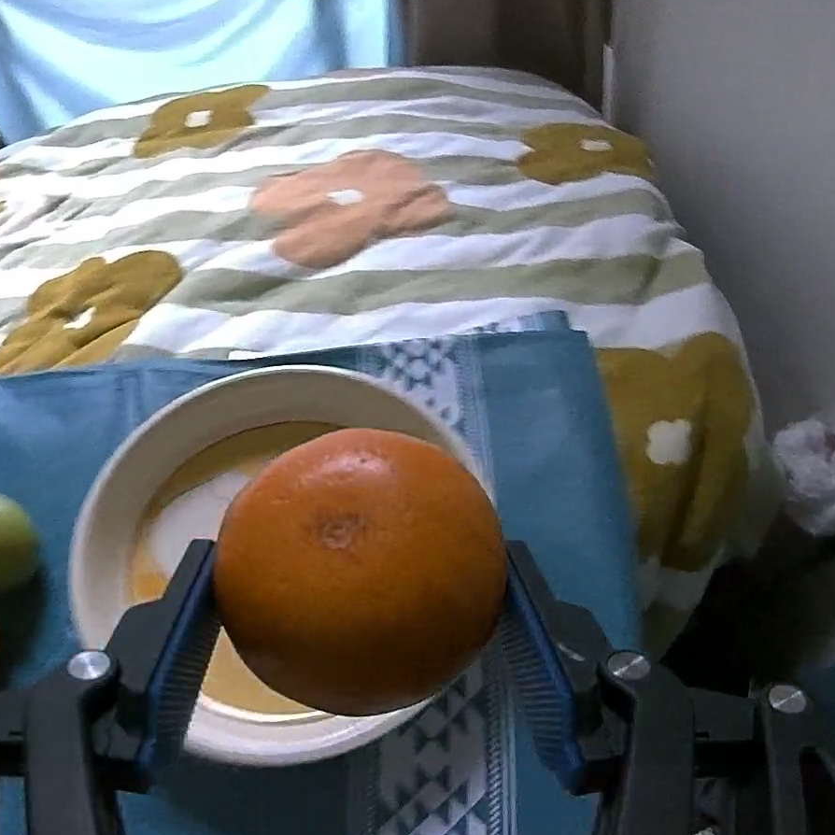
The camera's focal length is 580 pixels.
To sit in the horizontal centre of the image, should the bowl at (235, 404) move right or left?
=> Right.
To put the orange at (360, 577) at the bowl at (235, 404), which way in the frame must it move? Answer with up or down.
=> Up.
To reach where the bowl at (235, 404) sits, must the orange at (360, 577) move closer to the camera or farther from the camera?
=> Farther.
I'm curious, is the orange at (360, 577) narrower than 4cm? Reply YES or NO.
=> NO.
